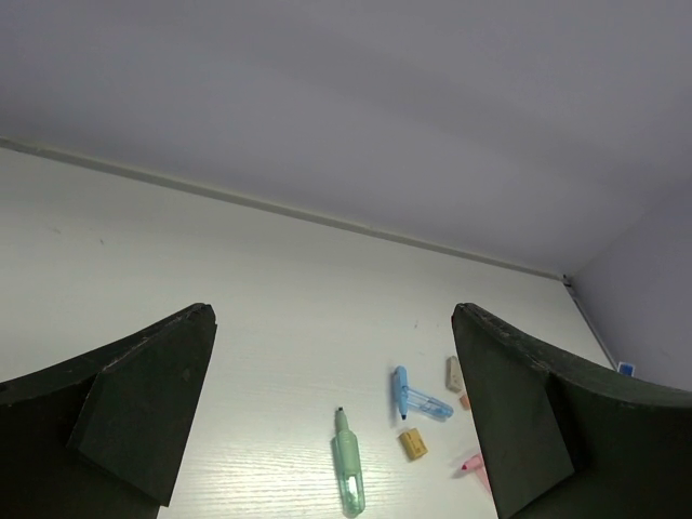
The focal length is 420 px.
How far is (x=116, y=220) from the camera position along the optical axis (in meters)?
0.566

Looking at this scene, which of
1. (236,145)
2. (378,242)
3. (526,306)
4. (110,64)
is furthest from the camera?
(526,306)

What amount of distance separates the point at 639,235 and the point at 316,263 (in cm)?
70.8

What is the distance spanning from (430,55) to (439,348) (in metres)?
0.433

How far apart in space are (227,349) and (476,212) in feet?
1.817

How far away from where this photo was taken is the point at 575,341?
82.8cm

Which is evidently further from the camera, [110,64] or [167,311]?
[110,64]

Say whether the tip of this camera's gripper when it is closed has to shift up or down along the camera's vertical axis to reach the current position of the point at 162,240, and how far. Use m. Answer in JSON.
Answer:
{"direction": "up", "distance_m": 0.051}

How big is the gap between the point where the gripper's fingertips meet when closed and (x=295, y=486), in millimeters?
360

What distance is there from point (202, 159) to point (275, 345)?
1.127 ft

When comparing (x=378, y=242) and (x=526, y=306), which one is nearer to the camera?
(x=378, y=242)

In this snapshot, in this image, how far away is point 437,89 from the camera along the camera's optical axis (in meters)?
0.640

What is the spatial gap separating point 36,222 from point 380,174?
0.507 metres

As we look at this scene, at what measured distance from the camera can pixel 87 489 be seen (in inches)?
3.12

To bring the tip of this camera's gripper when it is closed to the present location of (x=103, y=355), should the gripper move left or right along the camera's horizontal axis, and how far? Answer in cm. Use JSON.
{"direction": "left", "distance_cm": 5.0}

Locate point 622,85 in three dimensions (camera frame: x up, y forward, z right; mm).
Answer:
(286, 665, 434)

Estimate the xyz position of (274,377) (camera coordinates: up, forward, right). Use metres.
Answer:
(-0.135, 0.508, -0.090)

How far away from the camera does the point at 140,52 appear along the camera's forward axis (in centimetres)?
55.8

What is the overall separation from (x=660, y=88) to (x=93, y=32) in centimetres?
84.0

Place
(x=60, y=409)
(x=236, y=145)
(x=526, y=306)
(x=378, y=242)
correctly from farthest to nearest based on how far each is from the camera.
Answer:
(x=526, y=306) → (x=378, y=242) → (x=236, y=145) → (x=60, y=409)

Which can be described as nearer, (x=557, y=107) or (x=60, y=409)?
(x=60, y=409)

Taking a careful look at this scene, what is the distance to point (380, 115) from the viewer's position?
662 millimetres

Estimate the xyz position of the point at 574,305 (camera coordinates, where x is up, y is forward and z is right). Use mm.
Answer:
(-87, 921, 494)

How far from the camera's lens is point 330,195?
2.511 ft

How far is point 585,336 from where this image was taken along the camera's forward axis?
33.68 inches

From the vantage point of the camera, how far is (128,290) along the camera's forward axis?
0.504 m

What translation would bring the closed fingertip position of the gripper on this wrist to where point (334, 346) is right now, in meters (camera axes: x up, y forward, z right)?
(-0.093, 0.427, -0.014)
